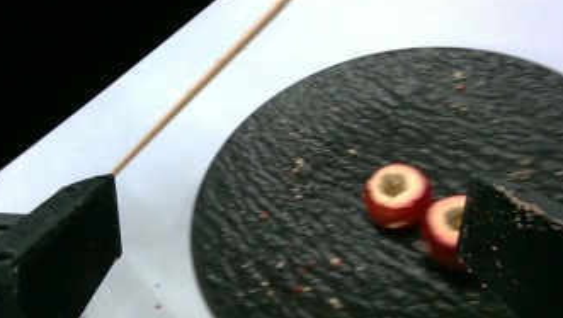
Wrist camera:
What's the distance from my viewpoint to the point at (546, 160)? Use mm. Leave out the unit.
170
Is the black plate at (320, 123) less than 130 mm from the camera? Return a boolean.
False
I'm checking: the point at (179, 73) further than 290 mm from the camera? Return a boolean.
True
Relative to the camera, is the point at (506, 19) nearer than the point at (443, 306)? Return a boolean.
False
Is the point at (451, 167) set back farther from the camera than the point at (148, 244)? Return a boolean.
False
Length of the straight line joining the point at (451, 167) and the point at (53, 271)? Use mm. Leave out the unit.
181
